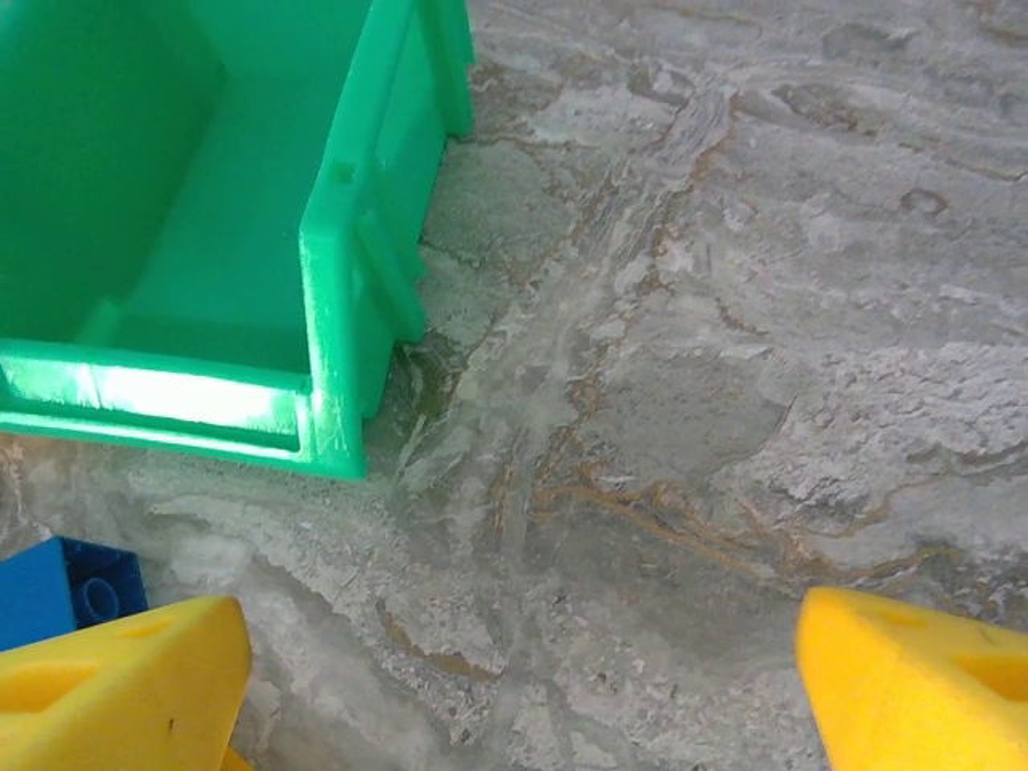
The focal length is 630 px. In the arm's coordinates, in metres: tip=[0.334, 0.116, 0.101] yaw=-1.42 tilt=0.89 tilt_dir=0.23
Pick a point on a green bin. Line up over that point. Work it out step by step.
Green bin: at (219, 164)
Spot straight below the gripper: (554, 651)
Gap right in the picture ≈ -0.125 m
Gap up in the picture ≈ 0.178 m
Picture right, in the arm's axes = (cos(yaw), sin(yaw)) = (cos(-1.42), sin(-1.42)) = (0.150, -0.989)
Picture up, in the arm's axes = (-sin(yaw), cos(yaw)) = (0.989, 0.150)
Move = gap right * picture right + gap up * picture up = -0.125 * (0.150, -0.989) + 0.178 * (0.989, 0.150) = (0.157, 0.150) m
New position = tip + move = (0.334, 0.116) + (0.157, 0.150) = (0.491, 0.266) m
Distance to move = sqrt(0.157^2 + 0.150^2) = 0.217 m
Lined up to begin with (within 0.02 m)? 0.217 >= 0.02, so no
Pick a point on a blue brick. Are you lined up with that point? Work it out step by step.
Blue brick: at (66, 585)
Spot straight below the gripper: (554, 651)
Gap right in the picture ≈ -0.121 m
Gap up in the picture ≈ 0.015 m
Picture right, in the arm's axes = (cos(yaw), sin(yaw)) = (cos(-1.42), sin(-1.42)) = (0.150, -0.989)
Picture up, in the arm's axes = (-sin(yaw), cos(yaw)) = (0.989, 0.150)
Move = gap right * picture right + gap up * picture up = -0.121 * (0.150, -0.989) + 0.015 * (0.989, 0.150) = (-0.003, 0.122) m
New position = tip + move = (0.334, 0.116) + (-0.003, 0.122) = (0.331, 0.238) m
Distance to move = sqrt((-0.003)^2 + 0.122^2) = 0.122 m
Lined up (within 0.02 m)? 0.122 >= 0.02, so no
